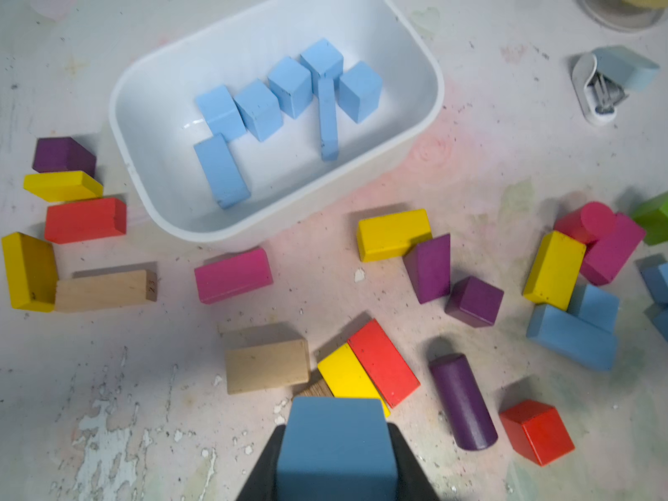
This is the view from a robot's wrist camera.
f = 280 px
What's the depth of pixel (81, 194) in this frame?
[A] 5.0 inches
[B] 2.5 inches
[C] 10.2 inches
C
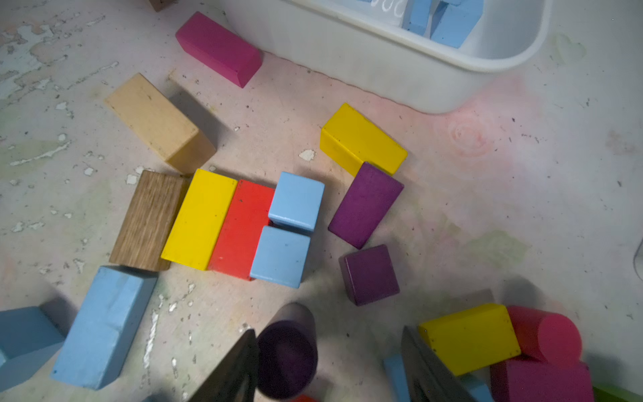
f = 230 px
What's the depth of pixel (359, 225) in this frame?
[A] 42.4 inches
[B] 11.8 inches
[C] 22.4 inches
[D] 6.2 inches
D
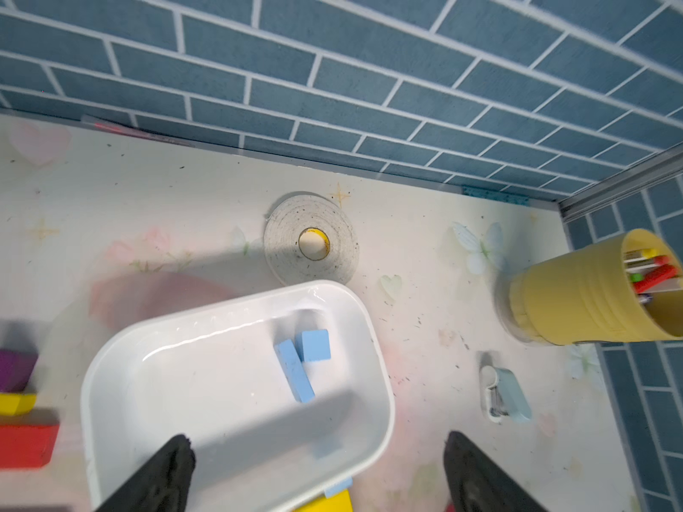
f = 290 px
What's the depth of pixel (605, 366) in this frame?
[A] 41.9 inches
[B] 21.8 inches
[C] 80.4 inches
B
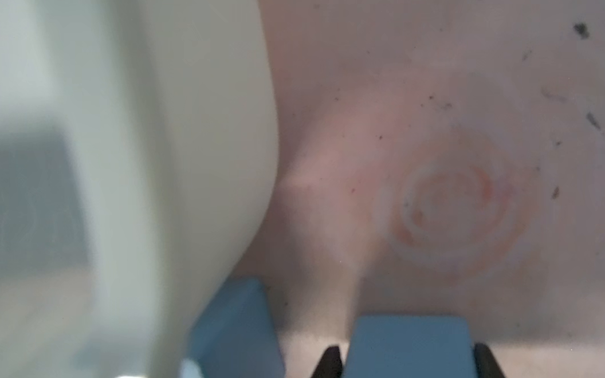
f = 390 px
What's the depth of pixel (514, 294) in this frame?
[A] 3.6 inches
[B] 1.0 inches
[C] 7.0 inches
[D] 1.9 inches
A
